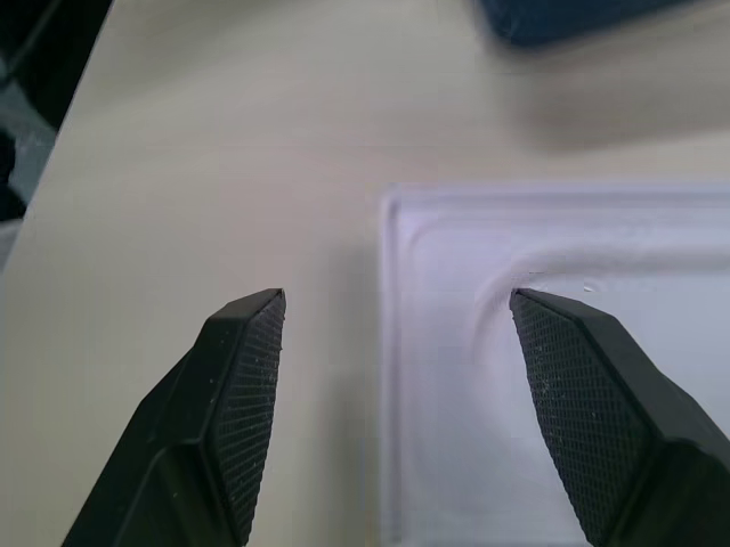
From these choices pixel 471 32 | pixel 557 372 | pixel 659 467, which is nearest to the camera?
pixel 659 467

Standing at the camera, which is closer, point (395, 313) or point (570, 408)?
point (570, 408)

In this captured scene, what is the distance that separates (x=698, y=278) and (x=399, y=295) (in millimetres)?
91

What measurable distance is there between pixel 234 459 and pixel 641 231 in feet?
0.461

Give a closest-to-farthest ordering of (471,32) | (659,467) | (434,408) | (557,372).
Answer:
(659,467)
(557,372)
(434,408)
(471,32)

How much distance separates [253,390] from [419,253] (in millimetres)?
84

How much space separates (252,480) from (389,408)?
0.057m

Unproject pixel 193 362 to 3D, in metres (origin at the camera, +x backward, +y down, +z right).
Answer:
(-0.067, 0.013, -0.025)

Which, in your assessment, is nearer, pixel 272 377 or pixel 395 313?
pixel 272 377

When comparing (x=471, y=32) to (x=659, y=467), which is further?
(x=471, y=32)

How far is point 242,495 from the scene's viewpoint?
0.068m

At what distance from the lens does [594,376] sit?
2.68 inches

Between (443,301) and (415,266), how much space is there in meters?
0.015

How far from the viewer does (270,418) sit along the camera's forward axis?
0.279 ft

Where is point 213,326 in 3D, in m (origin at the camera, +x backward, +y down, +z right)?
(-0.074, 0.009, -0.024)

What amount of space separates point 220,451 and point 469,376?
83 mm

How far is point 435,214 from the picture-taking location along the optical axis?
0.502 feet

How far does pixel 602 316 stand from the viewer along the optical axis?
7.7 centimetres

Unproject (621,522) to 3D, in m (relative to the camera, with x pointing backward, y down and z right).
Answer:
(-0.063, 0.036, 0.037)

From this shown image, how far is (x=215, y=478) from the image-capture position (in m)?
0.060

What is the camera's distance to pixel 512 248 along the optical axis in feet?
0.471

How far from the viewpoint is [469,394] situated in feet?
0.406

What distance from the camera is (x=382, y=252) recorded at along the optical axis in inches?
5.83
